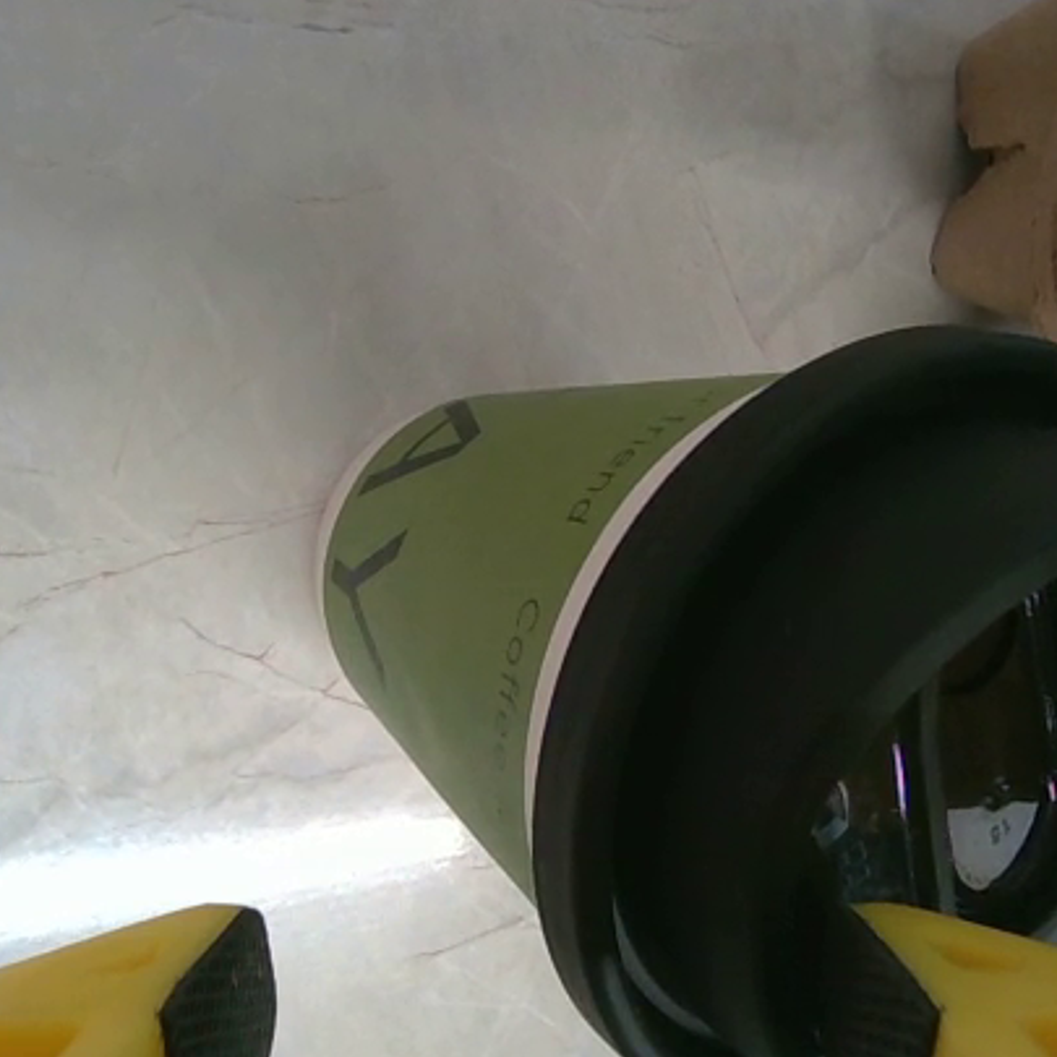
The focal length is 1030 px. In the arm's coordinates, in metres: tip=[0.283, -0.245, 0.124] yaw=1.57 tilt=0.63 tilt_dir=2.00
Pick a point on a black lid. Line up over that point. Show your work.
Black lid: pixel (836, 724)
Going straight down, the gripper lands at: (544, 957)
Offset right in the image ≈ 0.017 m
Offset up in the image ≈ 0.024 m
Image right, in the arm's axes = (cos(yaw), sin(yaw)) = (cos(1.57), sin(1.57)) = (0.001, 1.000)
Image up, in the arm's axes = (-sin(yaw), cos(yaw)) = (-1.000, 0.001)
Move = offset right × image right + offset up × image up = 0.017 × (0.001, 1.000) + 0.024 × (-1.000, 0.001) = (-0.024, 0.017) m
Goal = tip + move = (0.283, -0.245) + (-0.024, 0.017) = (0.259, -0.228) m
Distance to move = √((-0.024)² + 0.017²) = 0.029 m
Lined up before the move (within 0.02 m)? 0.029 ≥ 0.02, so no
